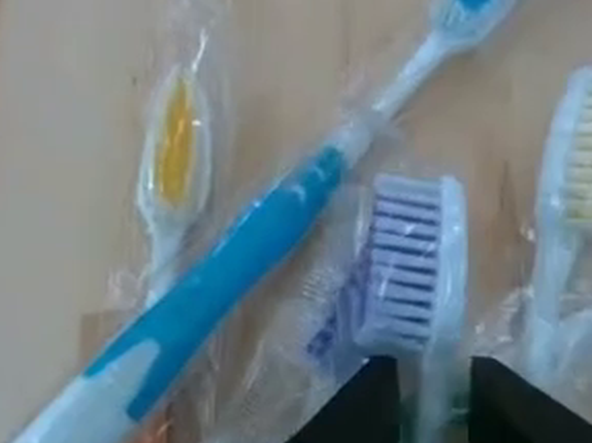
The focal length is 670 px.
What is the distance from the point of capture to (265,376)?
0.413 ft

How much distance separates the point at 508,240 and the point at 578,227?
0.013m

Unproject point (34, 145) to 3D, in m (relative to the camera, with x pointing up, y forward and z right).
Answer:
(0.017, 0.160, -0.059)

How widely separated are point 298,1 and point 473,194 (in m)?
0.062

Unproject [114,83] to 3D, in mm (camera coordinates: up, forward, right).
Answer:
(31, 161, -41)

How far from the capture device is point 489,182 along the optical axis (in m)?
0.128

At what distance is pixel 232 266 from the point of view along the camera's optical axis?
12.6 cm

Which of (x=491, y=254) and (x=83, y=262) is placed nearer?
(x=491, y=254)

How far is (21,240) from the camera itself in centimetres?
15.2

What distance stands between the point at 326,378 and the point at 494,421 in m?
0.045

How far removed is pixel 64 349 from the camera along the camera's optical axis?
5.48 inches

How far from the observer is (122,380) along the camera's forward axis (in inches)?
4.73

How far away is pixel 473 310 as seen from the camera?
0.120 meters

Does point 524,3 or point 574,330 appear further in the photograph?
point 524,3

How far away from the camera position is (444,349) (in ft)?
0.367

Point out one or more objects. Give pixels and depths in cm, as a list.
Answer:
- purple-bristled toothbrush (411, 268): 11.6 cm

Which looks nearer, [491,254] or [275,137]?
[491,254]
